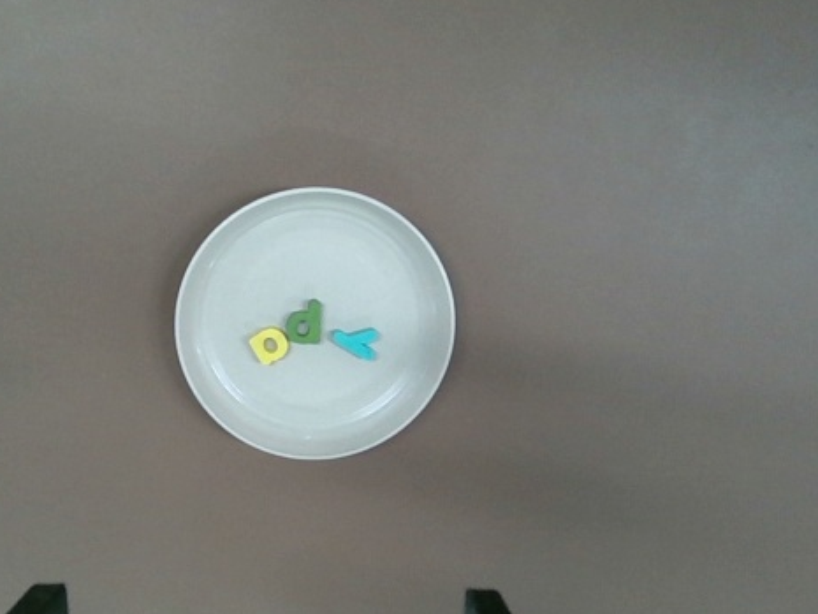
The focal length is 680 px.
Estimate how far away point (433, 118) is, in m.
0.471
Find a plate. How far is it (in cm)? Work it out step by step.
Location: (306, 257)
Opposite edges: (175, 323), (454, 323)
Span in the image = 454 - 175 = 279 px
Actual span ≈ 19.8 cm
Distance = focal length · actual span / span in the image = 680 · 19.8 / 279 = 48.3 cm
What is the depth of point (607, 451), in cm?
54.5
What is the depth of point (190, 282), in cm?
47.2
